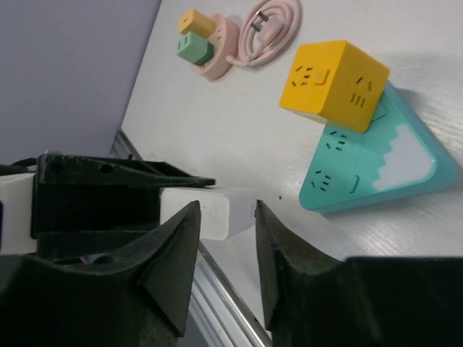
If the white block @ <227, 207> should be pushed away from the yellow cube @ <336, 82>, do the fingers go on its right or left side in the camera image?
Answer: right
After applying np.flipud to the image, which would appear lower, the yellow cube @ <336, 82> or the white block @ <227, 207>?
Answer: the yellow cube
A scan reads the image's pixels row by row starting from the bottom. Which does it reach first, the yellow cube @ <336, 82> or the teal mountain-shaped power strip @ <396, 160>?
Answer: the teal mountain-shaped power strip
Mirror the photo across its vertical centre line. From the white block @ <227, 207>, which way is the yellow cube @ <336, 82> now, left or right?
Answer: left
